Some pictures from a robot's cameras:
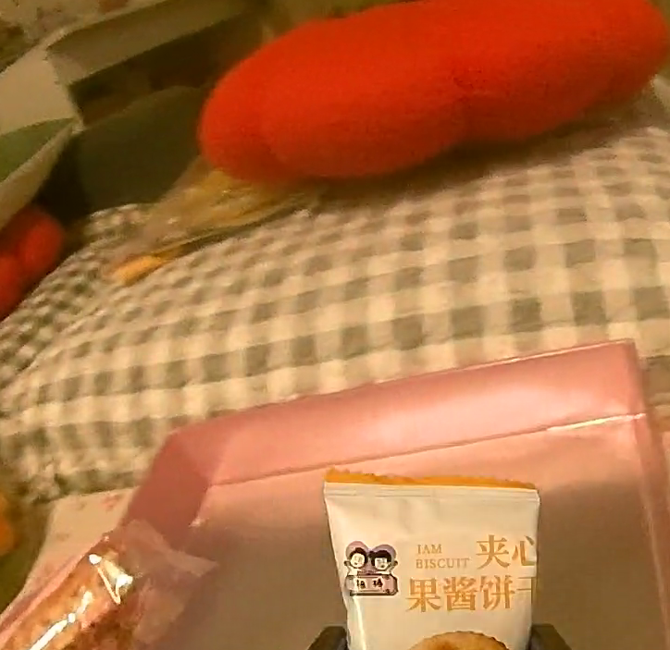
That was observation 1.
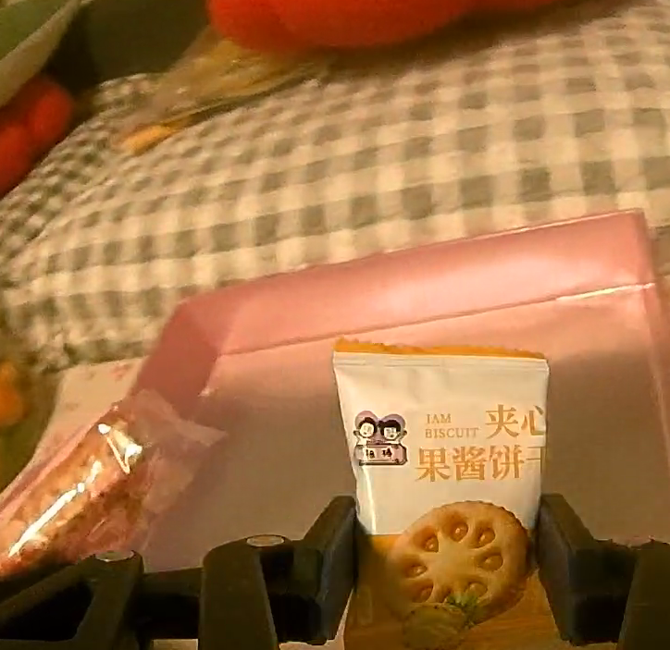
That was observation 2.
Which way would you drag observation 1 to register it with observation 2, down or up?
up

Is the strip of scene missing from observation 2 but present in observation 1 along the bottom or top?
top

